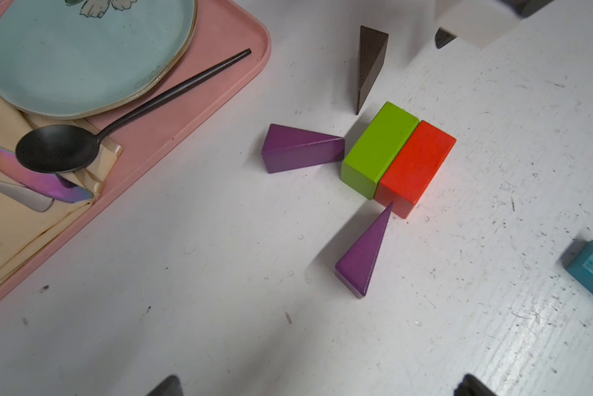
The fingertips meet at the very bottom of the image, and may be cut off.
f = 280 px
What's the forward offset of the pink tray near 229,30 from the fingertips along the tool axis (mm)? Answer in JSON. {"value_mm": 272}
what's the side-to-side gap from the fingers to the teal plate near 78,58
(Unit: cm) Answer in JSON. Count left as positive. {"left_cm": 23.2}
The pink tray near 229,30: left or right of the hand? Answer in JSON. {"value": "left"}
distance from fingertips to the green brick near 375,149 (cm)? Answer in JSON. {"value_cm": 15.5}
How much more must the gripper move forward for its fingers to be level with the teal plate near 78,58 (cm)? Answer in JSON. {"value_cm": 24.8}
